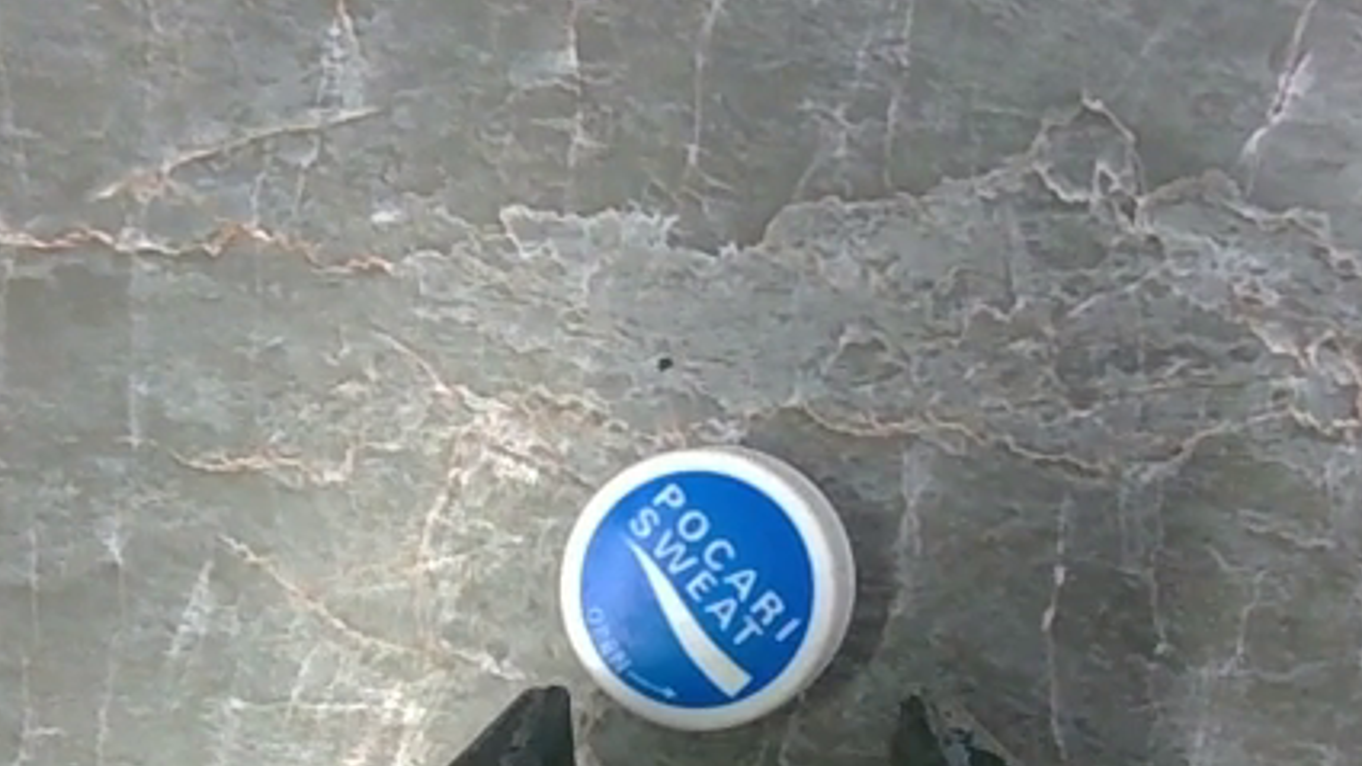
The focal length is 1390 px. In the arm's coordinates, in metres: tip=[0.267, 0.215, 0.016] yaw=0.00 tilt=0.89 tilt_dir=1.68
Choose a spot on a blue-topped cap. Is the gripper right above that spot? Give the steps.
Blue-topped cap: at (703, 572)
Spot straight below the gripper: (734, 714)
Gap right in the picture ≈ -0.002 m
Gap up in the picture ≈ 0.015 m
Picture right, in the arm's axes = (cos(yaw), sin(yaw)) = (cos(0.00), sin(0.00)) = (1.000, 0.000)
Picture up, in the arm's axes = (-sin(yaw), cos(yaw)) = (0.000, 1.000)
Move = gap right × picture right + gap up × picture up = -0.002 × (1.000, 0.000) + 0.015 × (0.000, 1.000) = (-0.002, 0.015) m
New position = tip + move = (0.267, 0.215) + (-0.002, 0.015) = (0.265, 0.230) m
Distance to move = √((-0.002)² + 0.015²) = 0.015 m
Lined up (within 0.02 m)? 0.015 < 0.02, so yes
